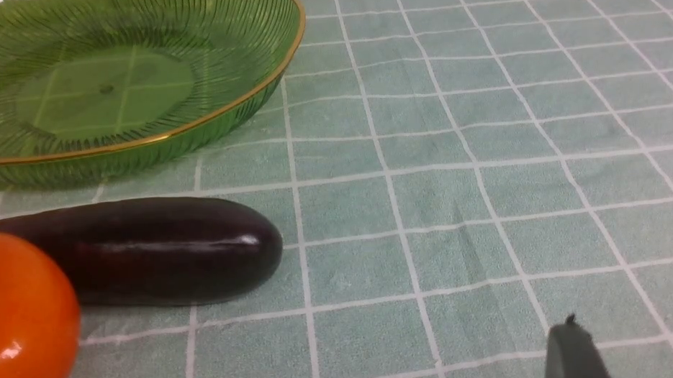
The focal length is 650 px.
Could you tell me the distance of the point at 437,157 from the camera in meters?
0.359

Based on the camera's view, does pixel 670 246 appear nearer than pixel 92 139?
Yes

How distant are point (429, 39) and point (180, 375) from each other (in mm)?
302

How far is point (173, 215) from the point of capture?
27.4cm

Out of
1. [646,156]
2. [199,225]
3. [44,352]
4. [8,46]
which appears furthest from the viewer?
[8,46]

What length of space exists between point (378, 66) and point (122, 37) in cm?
18.2

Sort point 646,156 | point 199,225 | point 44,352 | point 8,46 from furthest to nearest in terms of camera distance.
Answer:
point 8,46 > point 646,156 > point 199,225 > point 44,352

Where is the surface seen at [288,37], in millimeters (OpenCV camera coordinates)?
(-29, -93, 410)

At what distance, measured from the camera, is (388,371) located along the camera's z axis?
0.834ft

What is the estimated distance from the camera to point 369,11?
50.3cm

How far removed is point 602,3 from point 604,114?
15.6cm

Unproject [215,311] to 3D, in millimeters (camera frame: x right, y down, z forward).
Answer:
(-52, 53, 283)

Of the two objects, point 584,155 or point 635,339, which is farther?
point 584,155

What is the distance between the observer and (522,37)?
18.21 inches

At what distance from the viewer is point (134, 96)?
0.423m

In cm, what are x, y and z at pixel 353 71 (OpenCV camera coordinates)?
(1.1, -7.8, 43.5)

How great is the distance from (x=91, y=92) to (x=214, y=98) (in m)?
0.079

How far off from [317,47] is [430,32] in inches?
3.27

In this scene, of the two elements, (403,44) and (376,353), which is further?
(403,44)

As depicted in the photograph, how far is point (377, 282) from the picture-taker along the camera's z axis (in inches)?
11.45

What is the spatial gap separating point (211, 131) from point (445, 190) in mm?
127

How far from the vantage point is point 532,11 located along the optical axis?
49.3 cm

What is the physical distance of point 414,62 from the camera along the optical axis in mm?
441
